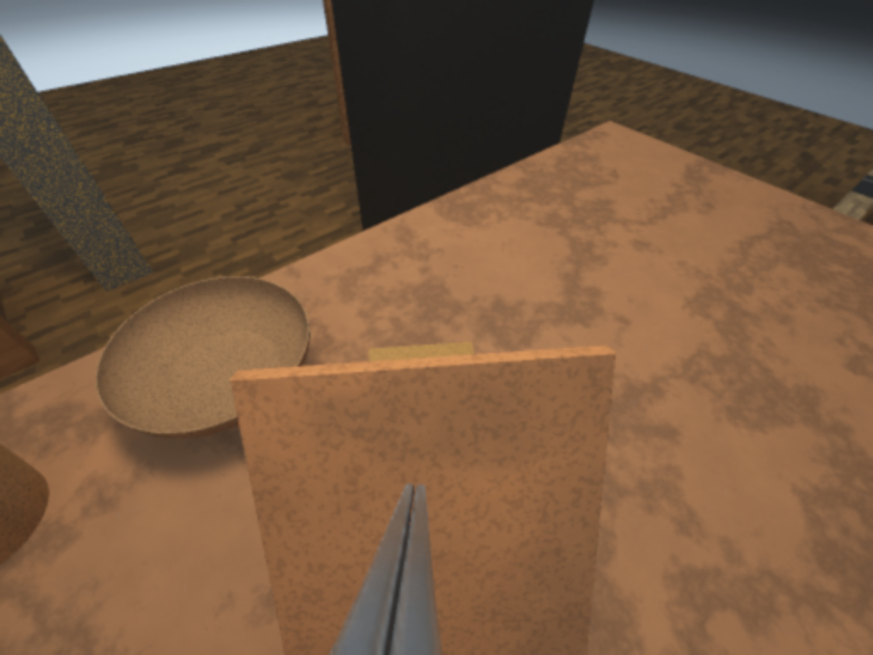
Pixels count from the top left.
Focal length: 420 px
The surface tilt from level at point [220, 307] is 43 degrees.
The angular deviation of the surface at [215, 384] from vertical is 90 degrees.
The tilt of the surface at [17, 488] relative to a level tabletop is 87 degrees.
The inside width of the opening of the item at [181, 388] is 17.7 cm.
